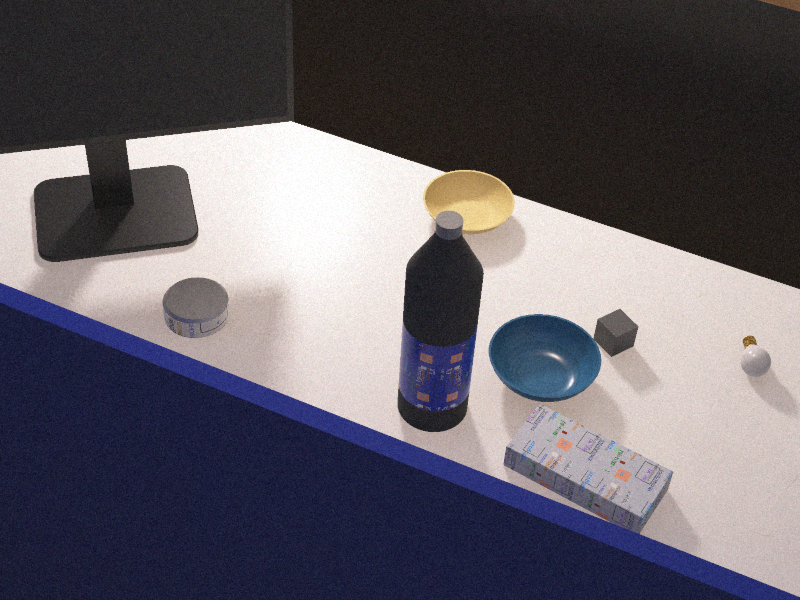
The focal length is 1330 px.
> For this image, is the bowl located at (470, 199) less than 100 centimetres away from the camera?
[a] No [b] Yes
a
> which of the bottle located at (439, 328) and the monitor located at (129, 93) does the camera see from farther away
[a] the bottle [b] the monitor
b
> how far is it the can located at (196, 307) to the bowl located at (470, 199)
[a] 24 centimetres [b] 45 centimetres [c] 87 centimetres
b
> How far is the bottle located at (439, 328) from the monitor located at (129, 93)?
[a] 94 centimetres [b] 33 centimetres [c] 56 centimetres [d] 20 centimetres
c
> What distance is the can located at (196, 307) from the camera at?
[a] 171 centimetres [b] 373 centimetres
a
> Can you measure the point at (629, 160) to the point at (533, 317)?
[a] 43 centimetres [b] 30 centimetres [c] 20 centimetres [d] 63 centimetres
d
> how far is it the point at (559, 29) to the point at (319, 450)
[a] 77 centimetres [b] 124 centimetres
b
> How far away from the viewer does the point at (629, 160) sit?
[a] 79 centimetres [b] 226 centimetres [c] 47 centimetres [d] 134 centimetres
b
